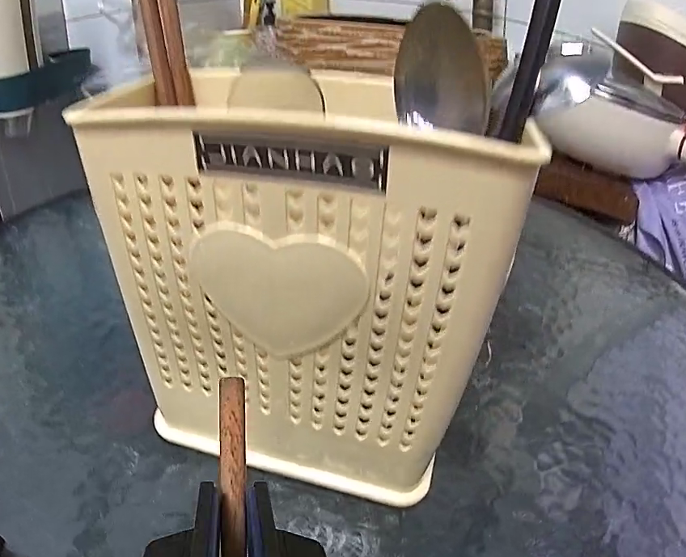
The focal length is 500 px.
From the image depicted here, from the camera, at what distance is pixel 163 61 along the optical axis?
180mm

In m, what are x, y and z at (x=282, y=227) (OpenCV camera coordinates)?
(-0.017, -0.015, 0.142)

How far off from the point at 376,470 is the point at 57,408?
0.170 meters

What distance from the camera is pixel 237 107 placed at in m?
0.193

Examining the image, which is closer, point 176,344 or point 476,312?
point 476,312

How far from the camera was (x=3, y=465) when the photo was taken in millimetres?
191

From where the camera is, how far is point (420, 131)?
4.65 inches

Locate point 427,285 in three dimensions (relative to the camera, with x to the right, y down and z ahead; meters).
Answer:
(0.024, 0.002, 0.141)

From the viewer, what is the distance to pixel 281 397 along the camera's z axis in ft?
0.604

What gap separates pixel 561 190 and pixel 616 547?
20.91 inches

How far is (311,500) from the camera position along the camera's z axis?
0.201 metres

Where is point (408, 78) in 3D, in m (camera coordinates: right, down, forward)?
(0.026, -0.072, 0.170)

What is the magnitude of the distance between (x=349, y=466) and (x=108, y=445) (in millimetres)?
118

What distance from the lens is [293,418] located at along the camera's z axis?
0.191 m

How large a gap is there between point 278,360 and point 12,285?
0.274m

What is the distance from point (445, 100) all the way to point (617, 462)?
0.674 ft

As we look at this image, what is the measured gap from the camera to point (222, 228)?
0.146 m

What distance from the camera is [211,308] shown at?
16.7 cm

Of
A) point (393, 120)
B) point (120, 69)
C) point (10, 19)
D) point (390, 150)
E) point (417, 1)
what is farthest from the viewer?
point (417, 1)

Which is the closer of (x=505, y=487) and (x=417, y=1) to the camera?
(x=505, y=487)

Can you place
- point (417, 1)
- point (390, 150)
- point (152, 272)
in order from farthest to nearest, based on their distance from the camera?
point (417, 1) → point (152, 272) → point (390, 150)

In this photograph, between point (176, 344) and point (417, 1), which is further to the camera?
point (417, 1)

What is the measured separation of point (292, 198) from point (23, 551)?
18.3 centimetres
